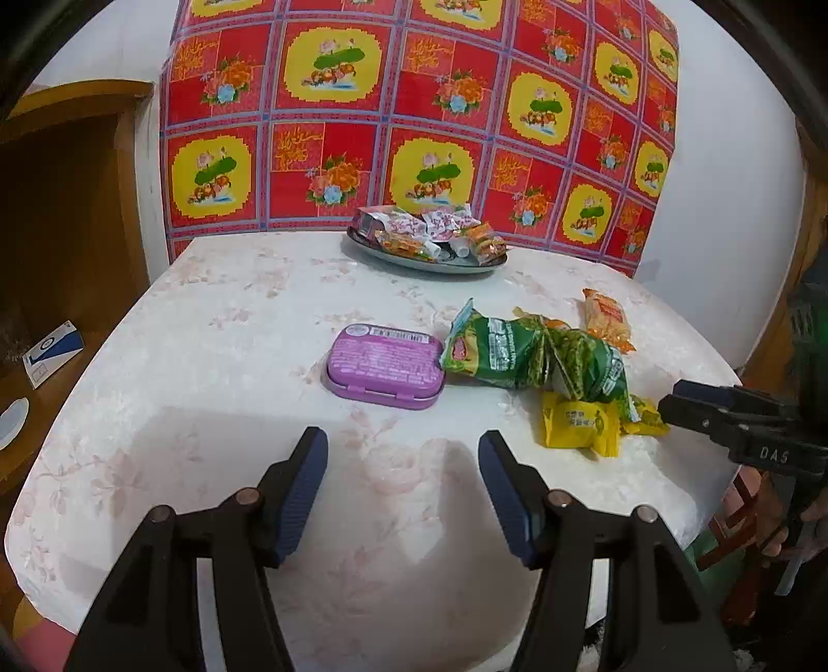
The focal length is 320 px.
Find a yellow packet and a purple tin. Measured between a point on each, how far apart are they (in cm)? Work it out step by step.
Yellow packet: at (570, 423), depth ≈ 13.5 cm
Purple tin: at (378, 365), depth ≈ 14.8 cm
Offset in the image plane ≈ 9.7 cm
Depth offset = 14.8 - 13.5 = 1.3 cm
Distance = √(offset in the image plane² + depth offset²) = √(9.7² + 1.3²) = 9.8 cm
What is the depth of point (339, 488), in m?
0.110
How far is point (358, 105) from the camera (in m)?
0.295
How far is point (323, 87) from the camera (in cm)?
26.9
